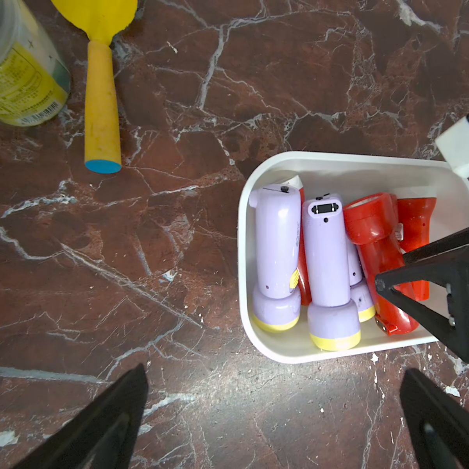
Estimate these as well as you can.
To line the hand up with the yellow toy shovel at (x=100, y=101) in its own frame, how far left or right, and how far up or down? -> left 5.5 inches, then up 3.2 inches
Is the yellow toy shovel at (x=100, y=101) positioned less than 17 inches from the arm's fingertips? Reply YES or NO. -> YES
